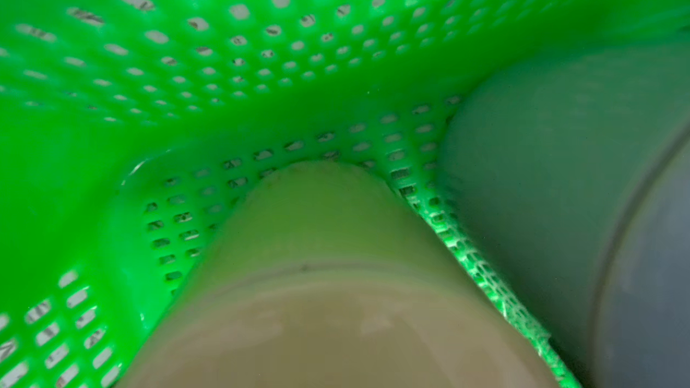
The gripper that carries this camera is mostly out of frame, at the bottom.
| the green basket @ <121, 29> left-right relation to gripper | Left. |
